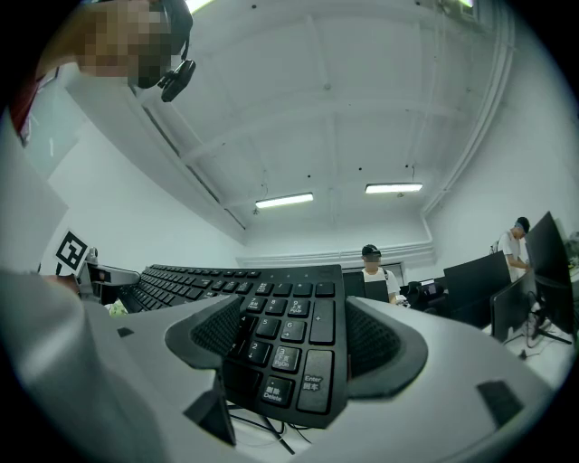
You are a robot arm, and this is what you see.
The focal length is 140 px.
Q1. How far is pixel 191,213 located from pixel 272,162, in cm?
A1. Roughly 196.2 cm

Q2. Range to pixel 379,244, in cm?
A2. Roughly 303.8 cm

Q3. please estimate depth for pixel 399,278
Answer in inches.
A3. Roughly 115.3 in

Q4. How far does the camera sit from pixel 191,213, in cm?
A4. Roughly 240.9 cm

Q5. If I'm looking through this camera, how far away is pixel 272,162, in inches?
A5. Roughly 101.3 in

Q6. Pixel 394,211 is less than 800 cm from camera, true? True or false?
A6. True

